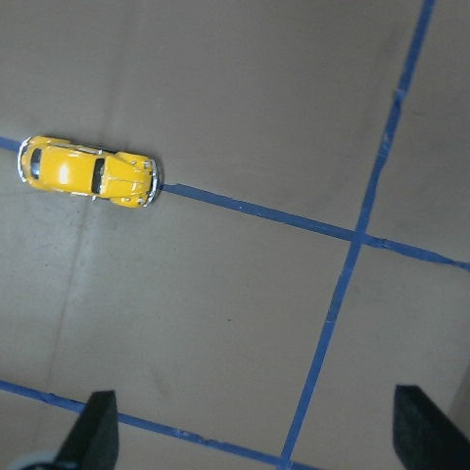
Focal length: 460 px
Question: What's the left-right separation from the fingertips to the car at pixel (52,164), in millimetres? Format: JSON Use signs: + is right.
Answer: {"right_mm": -154}

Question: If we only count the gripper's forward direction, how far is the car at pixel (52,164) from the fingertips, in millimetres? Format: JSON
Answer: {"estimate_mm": 238}

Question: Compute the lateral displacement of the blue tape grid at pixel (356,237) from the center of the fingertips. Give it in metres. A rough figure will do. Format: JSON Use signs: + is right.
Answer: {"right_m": 0.12}

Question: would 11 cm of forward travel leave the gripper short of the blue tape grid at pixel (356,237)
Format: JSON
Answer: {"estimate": true}

